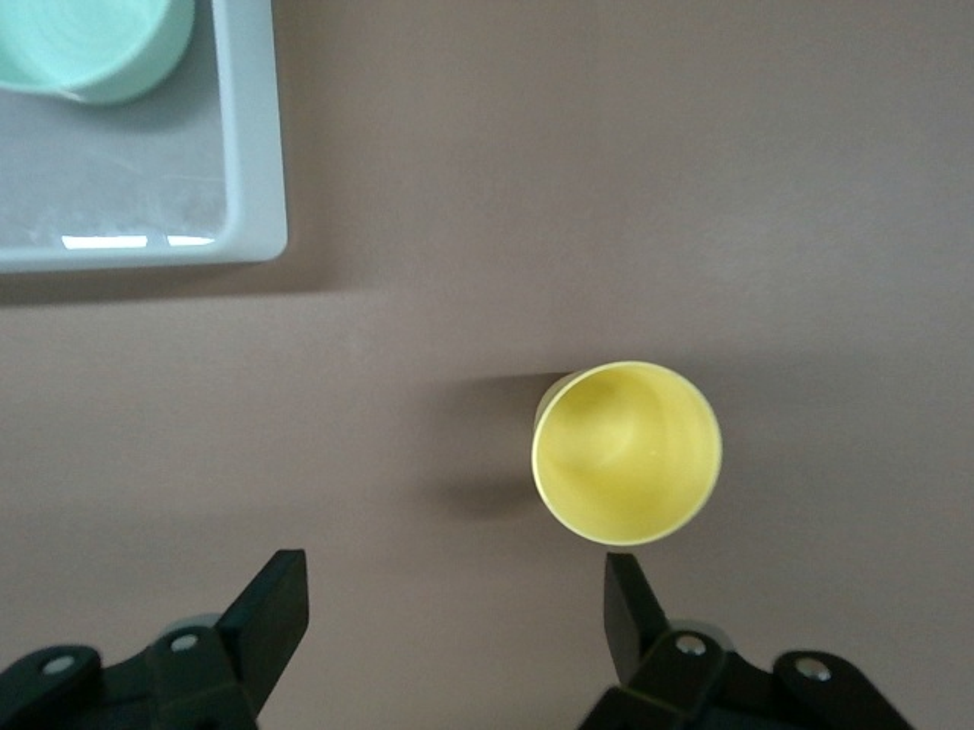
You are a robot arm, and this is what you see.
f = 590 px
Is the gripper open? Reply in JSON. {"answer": "yes"}
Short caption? Gripper above a tabletop with cups and a tray
From where the fingers are now, what move reaches the mint-green bowl at x=93, y=46? Give all three directions. Report lengths in centimetres. Format: JSON Positive means left and up and forward. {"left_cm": 18.6, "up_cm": 21.1, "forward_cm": 14.3}
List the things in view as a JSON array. ["yellow cup", "mint-green cup or bowl", "pale blue-grey tray", "black gripper fingers", "table surface"]
